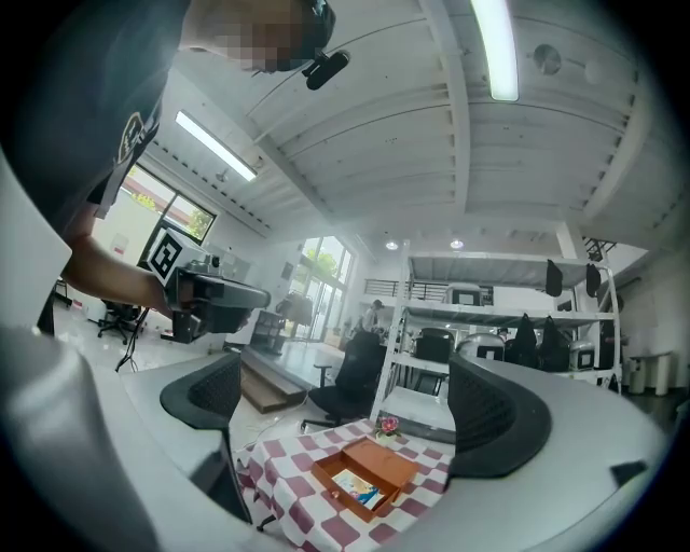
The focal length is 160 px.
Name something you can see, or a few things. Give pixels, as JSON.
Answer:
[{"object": "package", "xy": [361, 488]}]

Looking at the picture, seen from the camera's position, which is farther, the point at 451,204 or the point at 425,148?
the point at 451,204

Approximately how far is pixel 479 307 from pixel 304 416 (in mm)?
2089

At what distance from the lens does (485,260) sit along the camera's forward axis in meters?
1.037

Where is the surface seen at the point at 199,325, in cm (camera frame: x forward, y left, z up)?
(19.3, 21.6, -7.3)

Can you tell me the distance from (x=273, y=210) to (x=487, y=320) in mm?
3571

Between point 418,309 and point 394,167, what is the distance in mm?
1563

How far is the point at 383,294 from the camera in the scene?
6.477m

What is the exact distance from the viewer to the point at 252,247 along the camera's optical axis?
10.725ft

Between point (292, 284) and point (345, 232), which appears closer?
point (345, 232)

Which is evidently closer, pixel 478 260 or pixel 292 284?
pixel 478 260

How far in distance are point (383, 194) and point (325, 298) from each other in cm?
436.4

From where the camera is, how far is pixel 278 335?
348.6cm

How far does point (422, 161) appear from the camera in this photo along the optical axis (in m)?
1.431

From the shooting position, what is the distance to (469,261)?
1.134 m

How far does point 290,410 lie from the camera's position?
158.2cm

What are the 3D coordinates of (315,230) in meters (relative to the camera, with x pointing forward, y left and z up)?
(2.923, 0.517, 0.863)

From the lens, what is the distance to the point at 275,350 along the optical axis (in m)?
3.196
